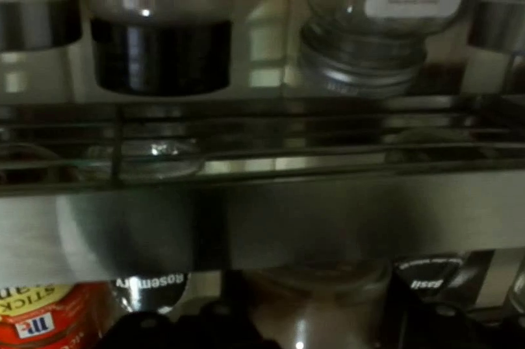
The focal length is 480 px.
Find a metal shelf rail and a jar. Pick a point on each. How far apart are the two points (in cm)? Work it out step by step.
Metal shelf rail: pixel (336, 179), depth: about 12.0 cm
Jar: pixel (160, 37), depth: about 13.2 cm
Gap in the image plane: about 6.1 cm
Depth gap = 13.2 - 12.0 = 1.2 cm
Distance = sqrt(gap in the image plane^2 + depth gap^2) = sqrt(6.1^2 + 1.2^2) = 6.2 cm
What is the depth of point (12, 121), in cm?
17.7
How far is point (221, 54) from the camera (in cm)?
14.2
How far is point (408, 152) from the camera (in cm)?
15.8
